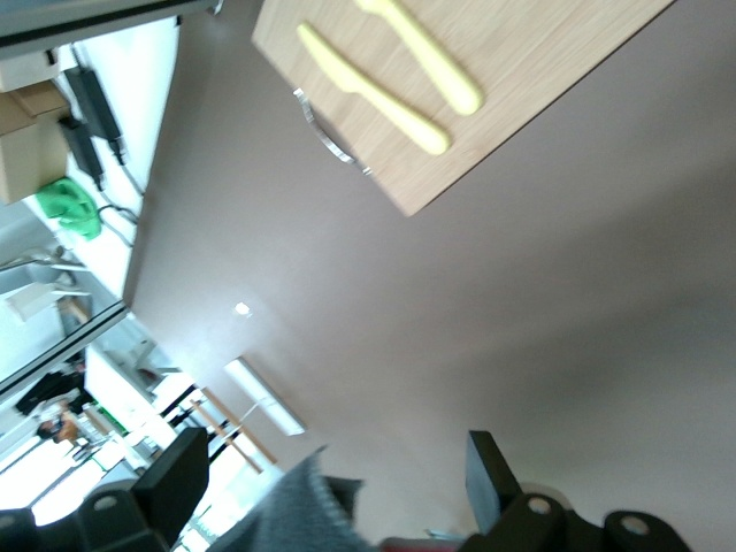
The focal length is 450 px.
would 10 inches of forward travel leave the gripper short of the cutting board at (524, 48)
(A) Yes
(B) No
(B)
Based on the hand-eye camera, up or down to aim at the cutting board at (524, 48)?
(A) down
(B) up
(B)
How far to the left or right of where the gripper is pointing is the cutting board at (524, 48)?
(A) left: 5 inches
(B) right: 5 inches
(B)
